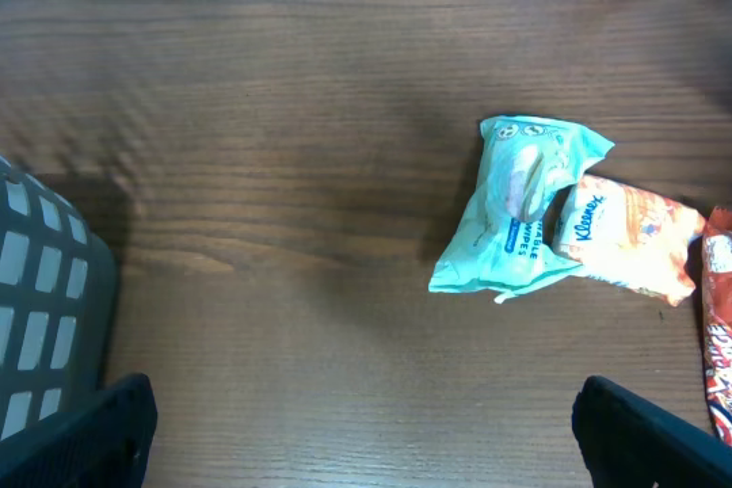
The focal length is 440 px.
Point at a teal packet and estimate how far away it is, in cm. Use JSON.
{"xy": [498, 258], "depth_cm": 22.7}
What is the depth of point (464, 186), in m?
0.28
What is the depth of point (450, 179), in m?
0.28
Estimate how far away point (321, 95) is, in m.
0.31
